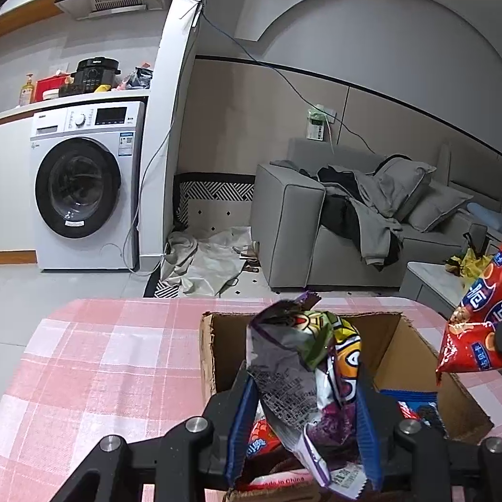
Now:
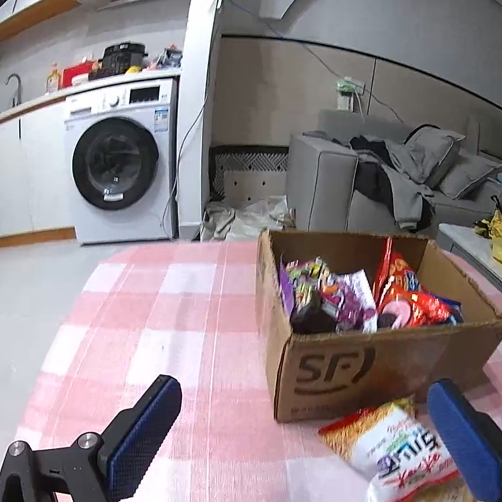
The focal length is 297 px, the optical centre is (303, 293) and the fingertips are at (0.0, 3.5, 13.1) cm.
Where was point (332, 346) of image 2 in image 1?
[281, 496]
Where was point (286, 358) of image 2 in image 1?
out of view
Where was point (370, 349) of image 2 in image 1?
[327, 492]
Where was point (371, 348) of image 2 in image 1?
[327, 492]
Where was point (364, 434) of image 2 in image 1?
out of view
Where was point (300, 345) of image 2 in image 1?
[243, 499]
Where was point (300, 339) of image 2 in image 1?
[241, 495]
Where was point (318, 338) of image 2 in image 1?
[263, 492]
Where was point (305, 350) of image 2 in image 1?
[249, 501]
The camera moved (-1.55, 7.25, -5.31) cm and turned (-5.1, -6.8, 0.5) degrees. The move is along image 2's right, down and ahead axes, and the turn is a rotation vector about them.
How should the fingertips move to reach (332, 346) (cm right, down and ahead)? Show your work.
In image 1: (281, 496)
Lens distortion: too large to triangulate
Depth ≈ 23.2 cm
Right of the camera = (x - centre x) * depth / focal length = (332 - 303) * 23.2 / 297 = 2.3 cm
Down from the camera = (y - centre y) * depth / focal length = (346 - 293) * 23.2 / 297 = 4.1 cm
From the fingertips = (right, down, depth) - fingertips = (2.3, 4.1, 23.2) - (0.0, 3.5, 13.1) = (2.3, 0.6, 10.1) cm
Is that point where the fingertips would close? no
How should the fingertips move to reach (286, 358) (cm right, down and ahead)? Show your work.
In image 1: out of view, so can't triangulate
Depth ≈ 23.3 cm
Right of the camera = (x - centre x) * depth / focal length = (286 - 303) * 23.3 / 297 = -1.3 cm
Down from the camera = (y - centre y) * depth / focal length = (358 - 293) * 23.3 / 297 = 5.1 cm
From the fingertips = (right, down, depth) - fingertips = (-1.3, 5.1, 23.3) - (0.0, 3.5, 13.1) = (-1.3, 1.6, 10.2) cm
Is that point where the fingertips would close? no
